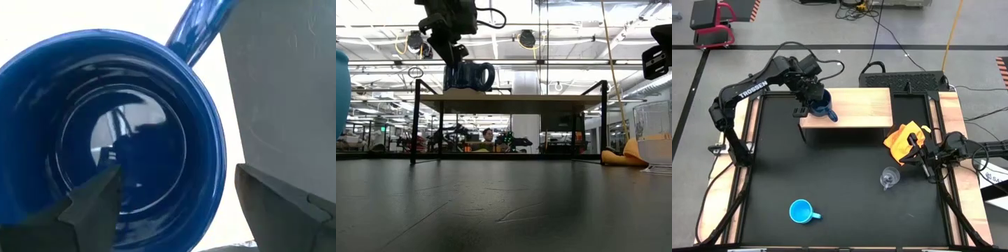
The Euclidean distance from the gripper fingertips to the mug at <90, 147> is 6.8 centimeters.
